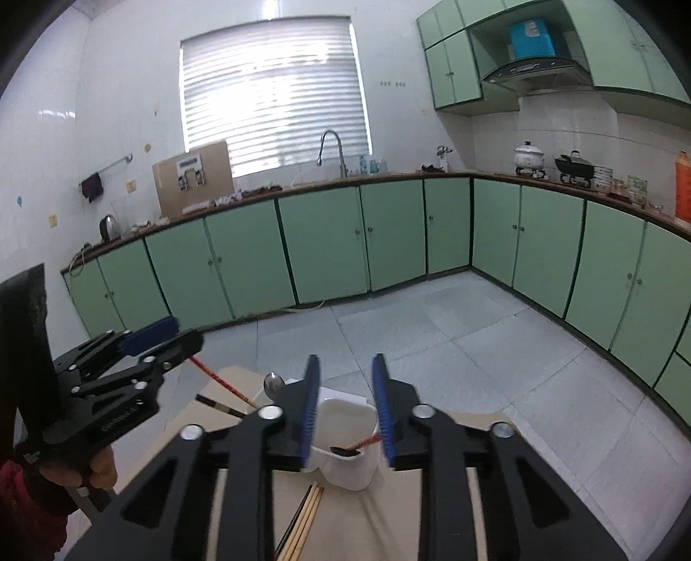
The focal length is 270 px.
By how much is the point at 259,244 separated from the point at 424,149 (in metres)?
1.63

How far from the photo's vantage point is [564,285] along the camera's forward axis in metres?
1.10

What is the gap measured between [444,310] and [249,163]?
5.645ft

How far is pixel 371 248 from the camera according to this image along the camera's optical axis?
1.65 meters

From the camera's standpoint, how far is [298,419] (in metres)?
0.08

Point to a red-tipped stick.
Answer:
[365, 441]

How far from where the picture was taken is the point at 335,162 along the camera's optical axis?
1.90 metres

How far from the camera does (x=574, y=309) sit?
1.05 meters

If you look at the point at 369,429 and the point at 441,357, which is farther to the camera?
the point at 441,357

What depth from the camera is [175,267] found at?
138.3cm

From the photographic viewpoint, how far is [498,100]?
133.4 centimetres

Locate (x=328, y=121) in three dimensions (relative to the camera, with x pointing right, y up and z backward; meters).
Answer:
(-0.132, 1.342, -1.745)

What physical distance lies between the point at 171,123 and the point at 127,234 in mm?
909

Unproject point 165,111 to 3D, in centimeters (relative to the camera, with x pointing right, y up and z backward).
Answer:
(-138.9, 141.1, -131.8)

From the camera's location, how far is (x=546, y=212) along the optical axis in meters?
1.10

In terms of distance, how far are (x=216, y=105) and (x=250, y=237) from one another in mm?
1184

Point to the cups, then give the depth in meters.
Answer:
[345, 431], 0.269 meters

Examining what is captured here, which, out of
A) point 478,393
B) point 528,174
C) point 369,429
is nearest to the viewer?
point 369,429

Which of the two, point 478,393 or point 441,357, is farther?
point 441,357
